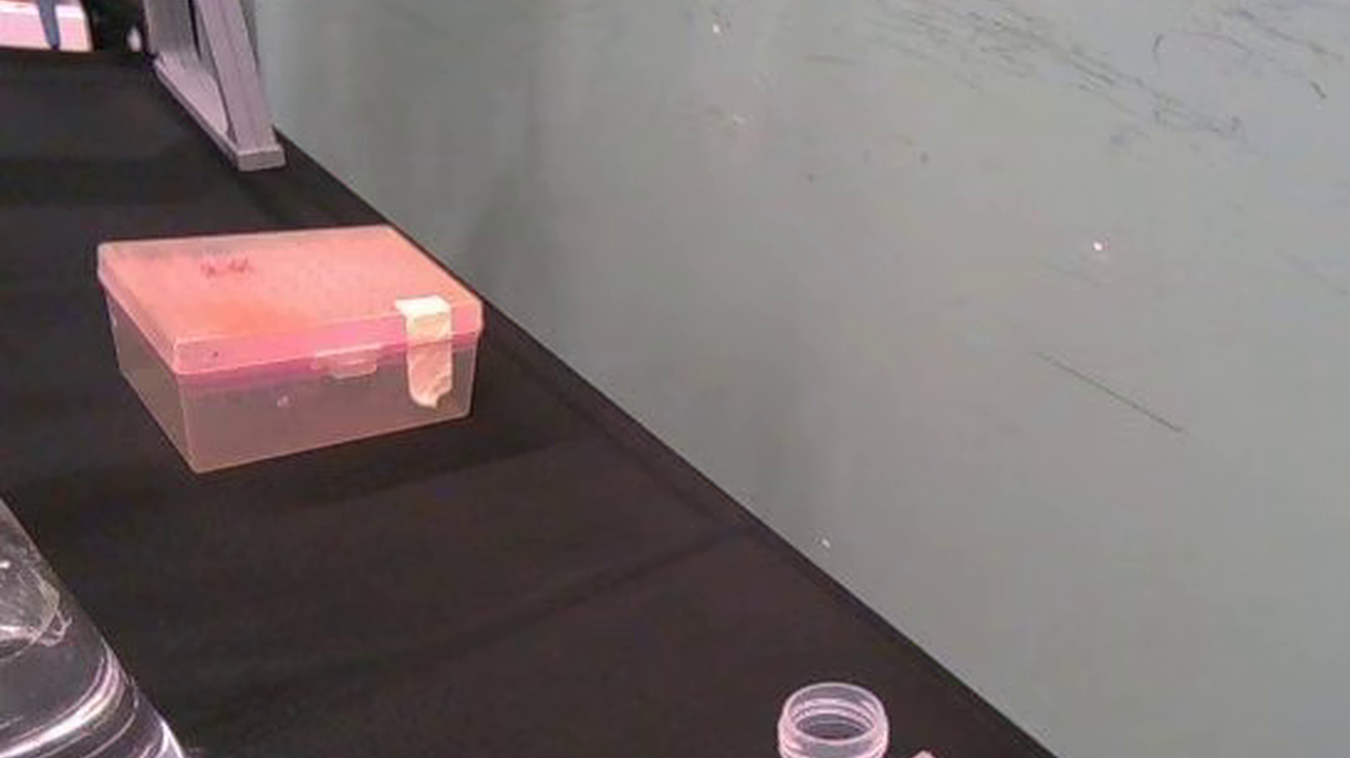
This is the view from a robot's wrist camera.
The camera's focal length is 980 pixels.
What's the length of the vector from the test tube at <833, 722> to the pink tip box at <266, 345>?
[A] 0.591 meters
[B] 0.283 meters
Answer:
[B] 0.283 meters
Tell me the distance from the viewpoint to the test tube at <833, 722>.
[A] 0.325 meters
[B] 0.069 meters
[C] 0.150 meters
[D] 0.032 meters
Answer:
[C] 0.150 meters
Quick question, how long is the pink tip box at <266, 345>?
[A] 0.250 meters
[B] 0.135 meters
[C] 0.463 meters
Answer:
[B] 0.135 meters
